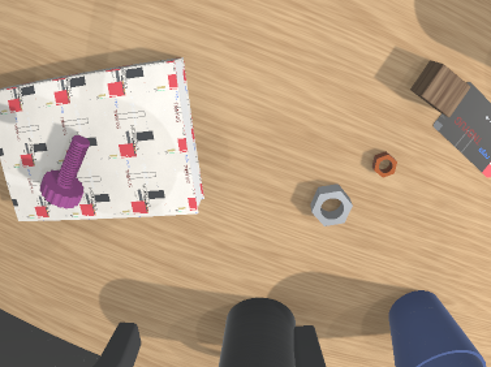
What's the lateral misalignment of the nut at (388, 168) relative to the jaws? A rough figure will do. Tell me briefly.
Just about 5 inches right.
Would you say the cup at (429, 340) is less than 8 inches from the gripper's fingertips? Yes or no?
no
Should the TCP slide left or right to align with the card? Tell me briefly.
Right, that's it.
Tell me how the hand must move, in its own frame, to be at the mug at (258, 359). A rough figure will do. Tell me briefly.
1 inch right, 6 inches down and 5 inches forward, gripper frame.
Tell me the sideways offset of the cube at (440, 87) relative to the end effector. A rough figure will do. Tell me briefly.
Just about 6 inches right.
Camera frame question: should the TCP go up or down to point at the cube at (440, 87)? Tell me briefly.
Direction: up.
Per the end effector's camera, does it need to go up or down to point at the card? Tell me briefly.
Up, toward the card.
